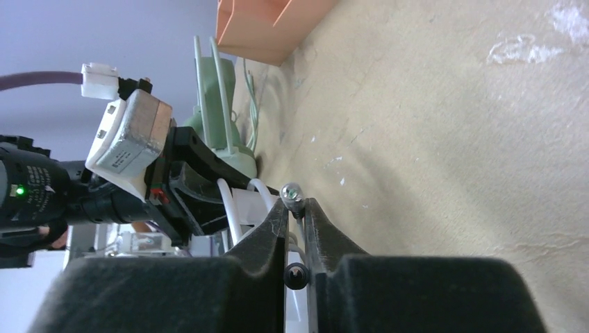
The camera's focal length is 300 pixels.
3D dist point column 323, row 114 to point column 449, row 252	18 cm
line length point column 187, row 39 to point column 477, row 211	67 cm
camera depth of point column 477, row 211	16 cm
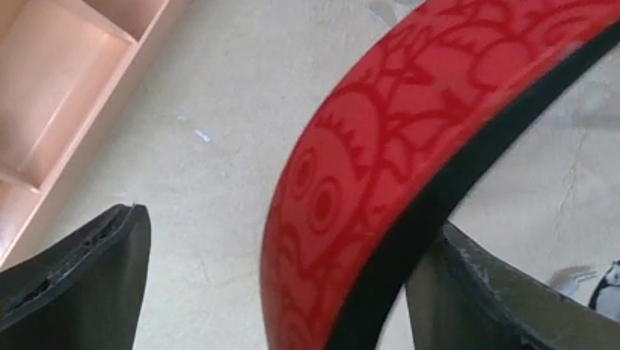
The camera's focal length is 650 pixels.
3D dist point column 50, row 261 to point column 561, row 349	8 cm
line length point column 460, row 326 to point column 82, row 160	26 cm
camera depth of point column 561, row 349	8 cm
